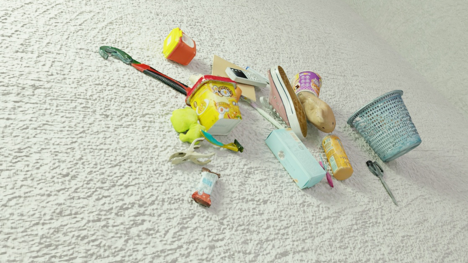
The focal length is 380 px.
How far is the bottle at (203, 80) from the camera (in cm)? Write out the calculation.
Opposite edges: (186, 95), (241, 91)
Real size across the view: about 15.4 cm
Apparent size = sqrt((241 - 186)^2 + (95 - 91)^2) = 55 px
Depth = focal length * real size / apparent size = 380 * 15.4 / 55 = 106.4 cm
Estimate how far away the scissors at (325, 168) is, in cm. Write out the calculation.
Opposite edges: (318, 155), (333, 187)
Real size across the view: about 9.5 cm
Apparent size = sqrt((333 - 318)^2 + (187 - 155)^2) = 35 px
Depth = focal length * real size / apparent size = 380 * 9.5 / 35 = 103.1 cm
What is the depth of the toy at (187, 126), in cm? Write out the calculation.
Opposite edges: (174, 110), (192, 142)
Real size across the view: about 8.6 cm
Apparent size = sqrt((192 - 174)^2 + (142 - 110)^2) = 37 px
Depth = focal length * real size / apparent size = 380 * 8.6 / 37 = 88.3 cm
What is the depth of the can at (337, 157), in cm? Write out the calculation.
Opposite edges: (328, 135), (345, 179)
Real size across the view: about 14.3 cm
Apparent size = sqrt((345 - 328)^2 + (179 - 135)^2) = 47 px
Depth = focal length * real size / apparent size = 380 * 14.3 / 47 = 115.6 cm
